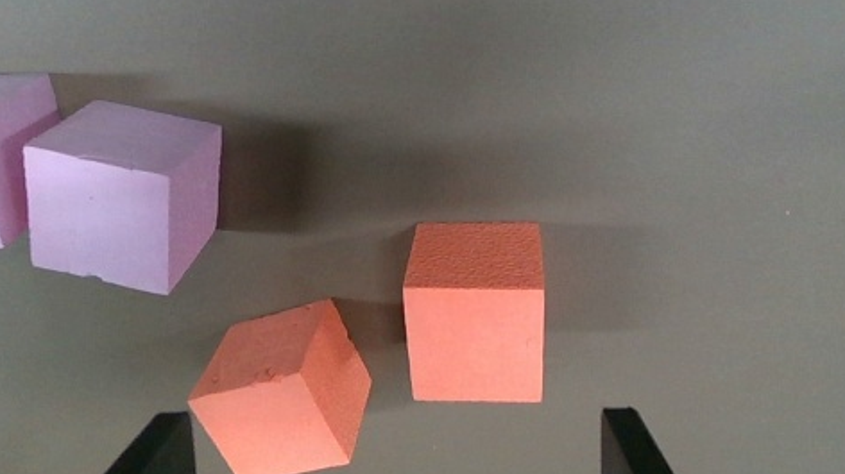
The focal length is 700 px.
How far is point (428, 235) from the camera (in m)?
0.333
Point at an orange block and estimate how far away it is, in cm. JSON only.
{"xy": [280, 397], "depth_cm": 32.1}
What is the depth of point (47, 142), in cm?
28.3
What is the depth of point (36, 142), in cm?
28.1
